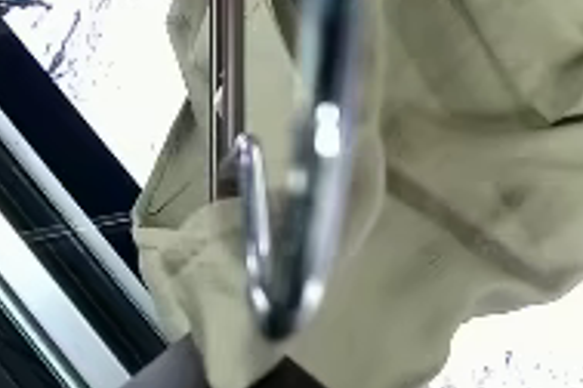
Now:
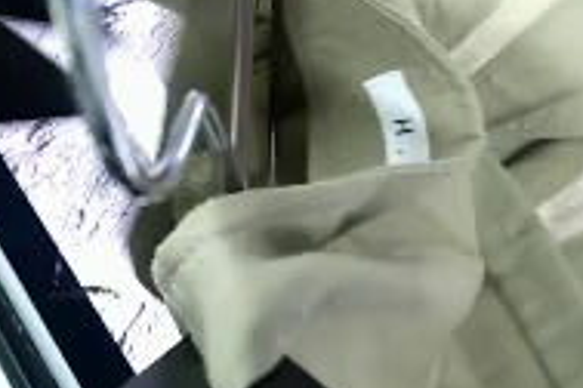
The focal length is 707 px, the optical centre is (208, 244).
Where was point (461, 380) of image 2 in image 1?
[409, 80]
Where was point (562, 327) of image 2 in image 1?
[516, 8]
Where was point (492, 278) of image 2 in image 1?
out of view
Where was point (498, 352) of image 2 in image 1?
[448, 45]
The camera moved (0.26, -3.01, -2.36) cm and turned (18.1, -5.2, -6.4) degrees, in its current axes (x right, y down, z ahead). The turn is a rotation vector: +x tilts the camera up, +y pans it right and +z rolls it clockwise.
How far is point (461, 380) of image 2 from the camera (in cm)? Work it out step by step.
Match in image 1: (409, 80)
Lens distortion: small
Without the rotation = (409, 80) rotated by (-18.1, 5.2, 6.4) degrees = (481, 332)
Shift in y = 332 - 380 = -48 px
Pixels from centre = 332 - 244 = 88 px
Depth = (focal length * move down - pixels from centre * move ahead) / shift = (707 * (-3.01) - 88 * (-2.36)) / (-48) = (-2128.07 - (-207.68)) / (-48) = -1920.39 / (-48) = 40.0 cm
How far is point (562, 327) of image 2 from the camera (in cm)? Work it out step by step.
Match in image 1: (516, 8)
Lens distortion: small
Without the rotation = (516, 8) rotated by (-18.1, 5.2, 6.4) degrees = (592, 273)
Shift in y = 273 - 327 = -54 px
Pixels from centre = 273 - 244 = 29 px
Depth = (focal length * move down - pixels from centre * move ahead) / shift = (707 * (-3.01) - 29 * (-2.36)) / (-54) = (-2128.07 - (-68.44)) / (-54) = -2059.63 / (-54) = 38.1 cm
